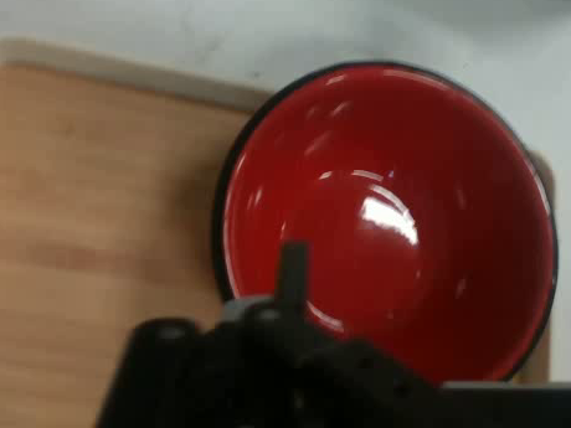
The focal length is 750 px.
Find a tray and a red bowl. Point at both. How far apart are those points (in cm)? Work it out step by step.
Tray: at (81, 158), depth ≈ 36.6 cm
Red bowl: at (379, 164), depth ≈ 38.8 cm
Difference across the image ≈ 14.6 cm
Depth difference = 38.8 − 36.6 = 2.2 cm
Distance = √(difference across the image² + depth difference²) = √(14.6² + 2.2²) = 14.8 cm
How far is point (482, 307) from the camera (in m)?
0.362
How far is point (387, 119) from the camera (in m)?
0.369
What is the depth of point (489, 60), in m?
0.443
